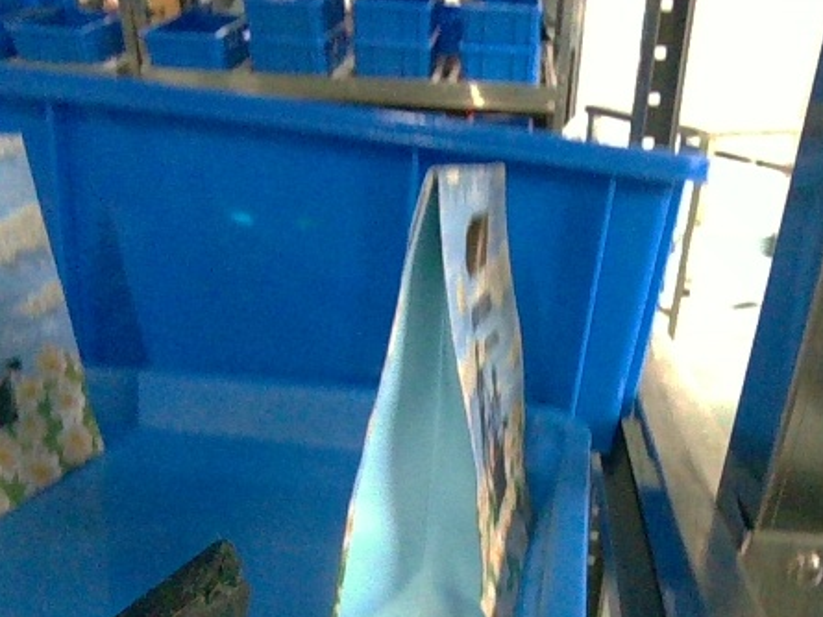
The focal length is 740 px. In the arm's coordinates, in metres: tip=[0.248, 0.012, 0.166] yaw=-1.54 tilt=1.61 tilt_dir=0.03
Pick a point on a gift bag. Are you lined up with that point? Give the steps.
Gift bag: at (435, 438)
Spot straight below the gripper: below the image
Offset right in the image ≈ -0.027 m
Offset up in the image ≈ 0.133 m
Image right, in the arm's axes = (cos(yaw), sin(yaw)) = (cos(-1.54), sin(-1.54)) = (0.031, -1.000)
Image up, in the arm's axes = (-sin(yaw), cos(yaw)) = (1.000, 0.031)
Move = offset right × image right + offset up × image up = -0.027 × (0.031, -1.000) + 0.133 × (1.000, 0.031) = (0.132, 0.031) m
Target = tip + move = (0.248, 0.012) + (0.132, 0.031) = (0.380, 0.043) m
Length of the move = √(0.132² + 0.031²) = 0.136 m
Lined up (within 0.02 m)? 0.136 ≥ 0.02, so no
